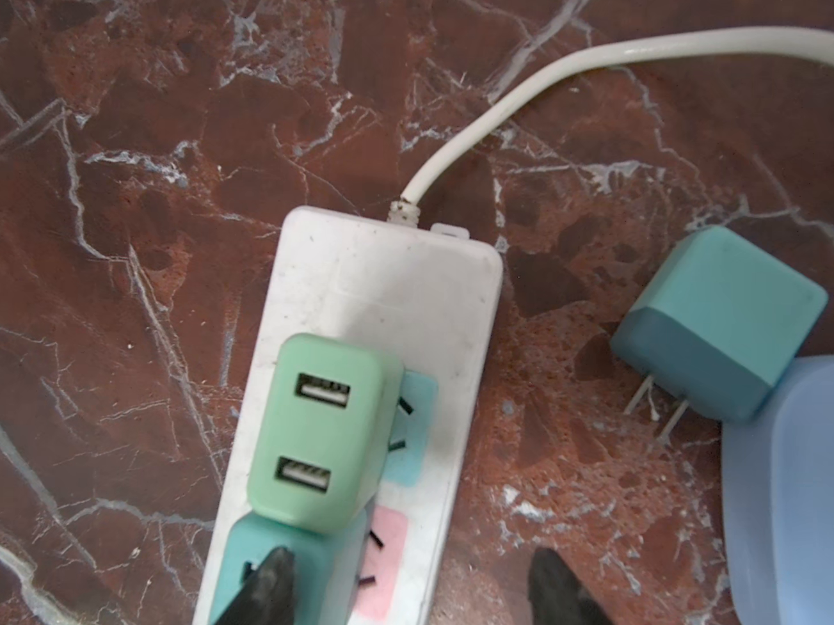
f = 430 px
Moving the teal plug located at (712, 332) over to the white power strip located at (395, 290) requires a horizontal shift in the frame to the left.
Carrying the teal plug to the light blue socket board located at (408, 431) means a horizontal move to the left in the frame.
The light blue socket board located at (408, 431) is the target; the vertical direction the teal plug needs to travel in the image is down.
